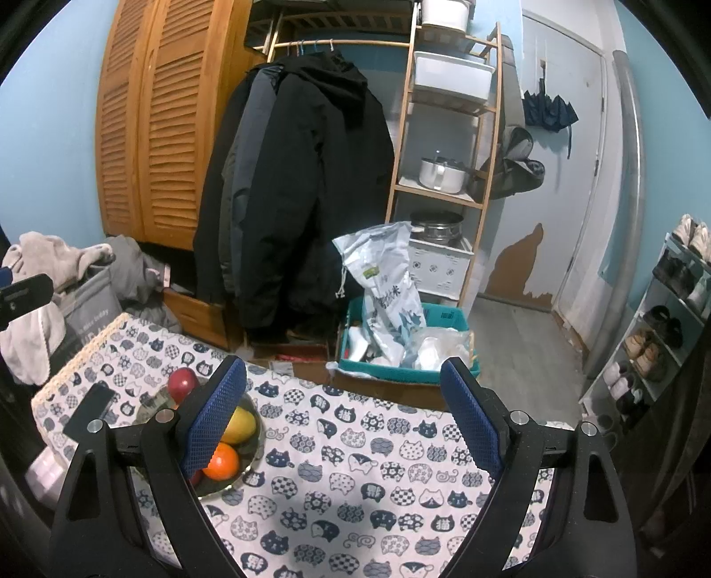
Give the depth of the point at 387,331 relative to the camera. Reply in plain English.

The point at 387,331 has a depth from the camera of 26.8 in.

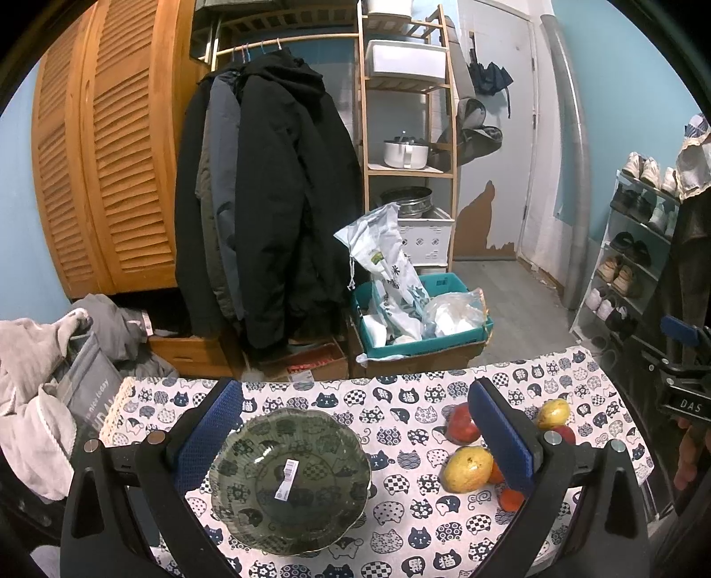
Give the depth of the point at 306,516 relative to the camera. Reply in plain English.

The point at 306,516 has a depth from the camera of 11.7 in.

